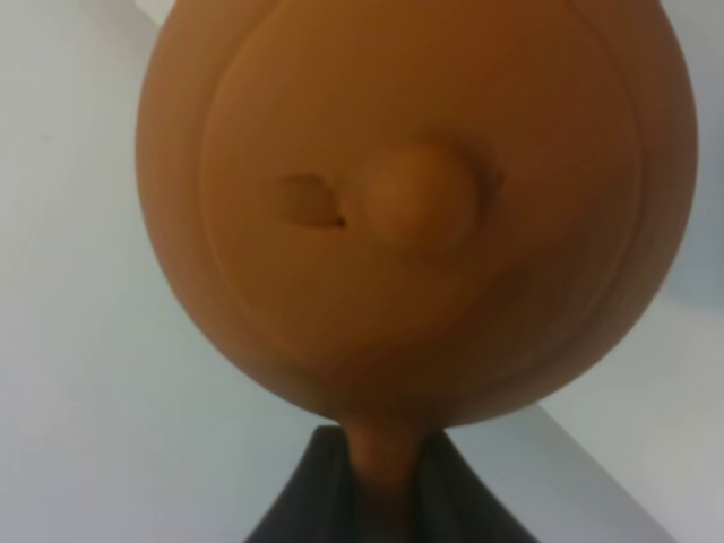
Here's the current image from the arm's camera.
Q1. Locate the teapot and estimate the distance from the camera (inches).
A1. x=419, y=204, 3.4 inches

